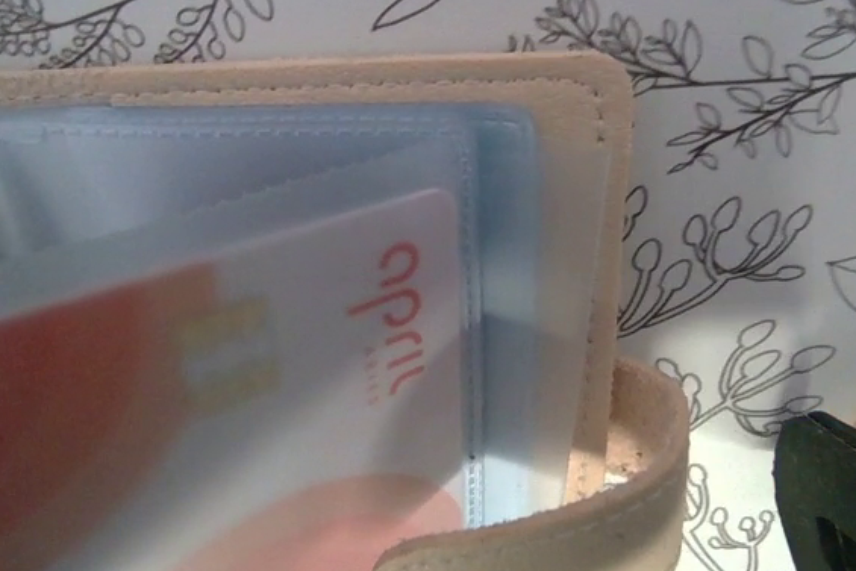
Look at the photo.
Operator: Suppose a toy car drives from the card holder at (67, 159) straight to the photo's left side. Does it have to cross the middle of the photo?
Robot: no
Operator: If the strap at (611, 536) were knocked straight sideways toward the farther of the photo's left and right edges, which edge would it head for, right or left?
Robot: left
Operator: The strap at (611, 536) sits toward which compass direction, east or west, if this photo was taken with the camera level and looking south?
Robot: west
